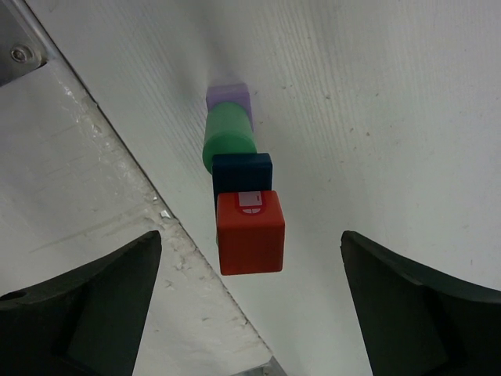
Question: Looking down from my wrist, is the green cylinder off to my left? Answer in JSON.
Answer: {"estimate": true}

Question: Left or right: where is the pale purple block at pixel (236, 93) relative to the jaws? Answer in JSON.
Answer: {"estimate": "left"}

Question: Would you say the red wood block at pixel (251, 223) is less than 3cm from the gripper's fingertips? Answer in JSON.
Answer: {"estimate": true}

